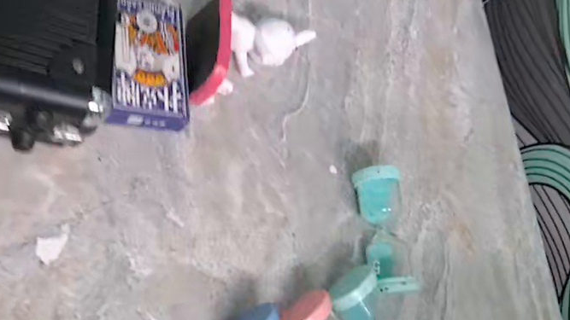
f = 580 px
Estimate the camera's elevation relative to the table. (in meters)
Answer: The lens's height over the table is 0.363 meters.
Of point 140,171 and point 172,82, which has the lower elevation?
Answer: Of point 140,171 and point 172,82, point 140,171 is lower.
